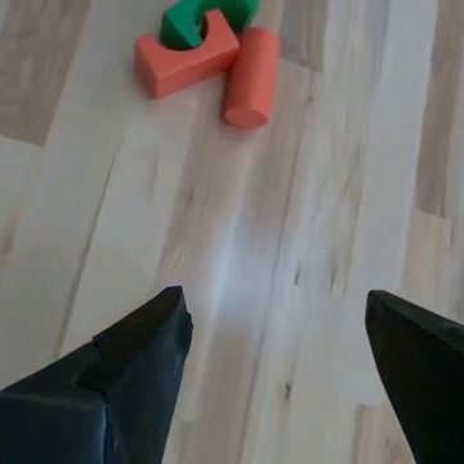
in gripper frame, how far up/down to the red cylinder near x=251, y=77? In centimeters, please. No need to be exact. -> The TCP, moving up or down in the gripper frame to center on the red cylinder near x=251, y=77, needs to go 6 centimeters up.
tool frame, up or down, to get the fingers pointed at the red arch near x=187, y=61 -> To aim directly at the red arch near x=187, y=61, the end effector must shift, in its own frame, up.
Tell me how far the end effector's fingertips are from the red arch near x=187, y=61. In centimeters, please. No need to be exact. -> The fingertips are 20 centimeters from the red arch near x=187, y=61.
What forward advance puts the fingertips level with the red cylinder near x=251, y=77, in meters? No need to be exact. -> Roughly 0.20 meters ahead of the tips.
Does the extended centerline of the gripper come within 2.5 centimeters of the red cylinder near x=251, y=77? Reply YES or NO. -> NO.
